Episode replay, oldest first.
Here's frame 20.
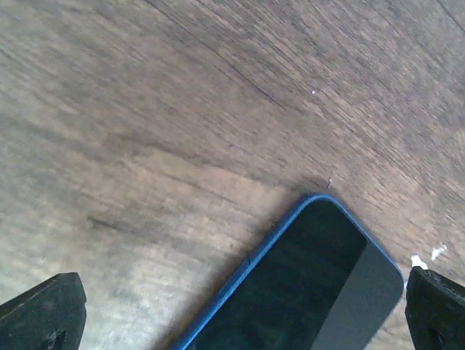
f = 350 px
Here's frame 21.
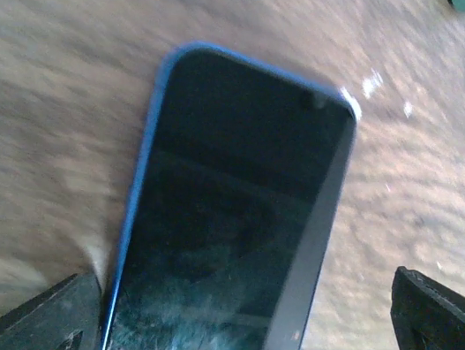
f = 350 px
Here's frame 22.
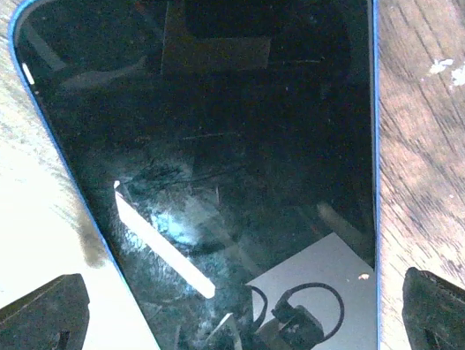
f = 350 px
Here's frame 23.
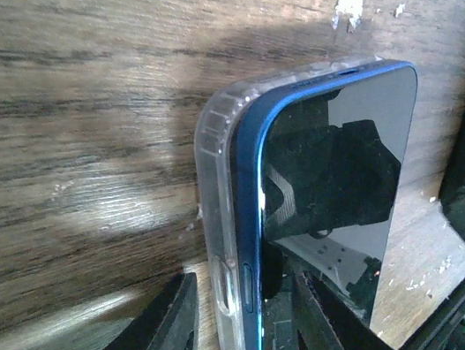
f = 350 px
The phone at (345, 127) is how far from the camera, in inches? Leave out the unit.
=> 3.6
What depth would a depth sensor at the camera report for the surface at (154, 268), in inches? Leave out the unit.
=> 3.5
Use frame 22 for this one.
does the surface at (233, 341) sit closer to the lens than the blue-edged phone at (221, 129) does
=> No.
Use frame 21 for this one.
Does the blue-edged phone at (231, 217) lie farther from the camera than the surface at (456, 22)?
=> No.
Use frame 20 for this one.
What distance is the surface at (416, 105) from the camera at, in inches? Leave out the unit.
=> 6.3
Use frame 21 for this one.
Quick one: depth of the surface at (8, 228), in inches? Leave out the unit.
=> 3.5
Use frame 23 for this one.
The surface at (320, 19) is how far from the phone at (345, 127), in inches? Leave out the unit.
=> 1.3
